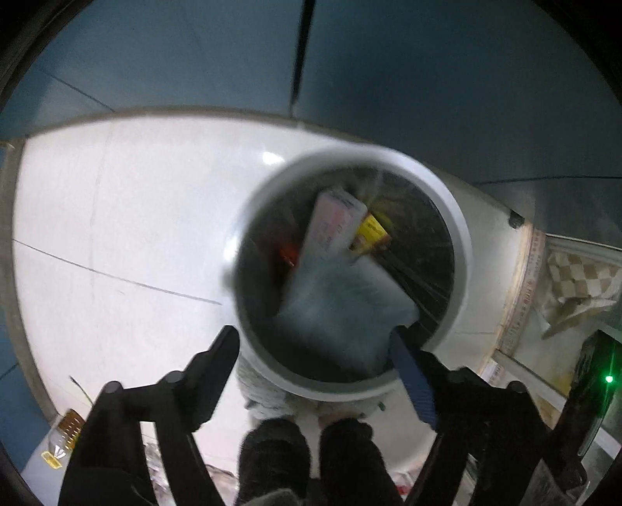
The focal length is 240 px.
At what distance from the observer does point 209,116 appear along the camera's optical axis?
0.401 meters

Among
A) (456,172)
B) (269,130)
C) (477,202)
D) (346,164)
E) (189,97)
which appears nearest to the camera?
(346,164)

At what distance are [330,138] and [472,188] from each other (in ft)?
1.313

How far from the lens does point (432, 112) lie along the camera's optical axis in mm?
201

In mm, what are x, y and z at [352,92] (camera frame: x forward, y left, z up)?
(212, -45, 194)

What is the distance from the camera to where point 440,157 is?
32.3 cm

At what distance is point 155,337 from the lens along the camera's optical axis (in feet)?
1.591

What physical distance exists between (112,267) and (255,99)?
50.6 centimetres

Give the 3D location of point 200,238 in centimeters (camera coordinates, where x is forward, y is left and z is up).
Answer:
(45.6, 23.1, 5.6)

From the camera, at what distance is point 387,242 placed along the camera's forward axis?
0.371 m

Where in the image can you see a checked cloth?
(579, 280)

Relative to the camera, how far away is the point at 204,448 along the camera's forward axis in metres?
0.578

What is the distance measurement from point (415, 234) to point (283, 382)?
0.805 feet

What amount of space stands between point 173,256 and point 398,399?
73.2 cm

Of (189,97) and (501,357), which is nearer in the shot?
(189,97)

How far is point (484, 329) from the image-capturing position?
609 mm

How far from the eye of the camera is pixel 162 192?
16.68 inches

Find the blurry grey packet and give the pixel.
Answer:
(341, 300)

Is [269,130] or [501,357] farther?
[501,357]
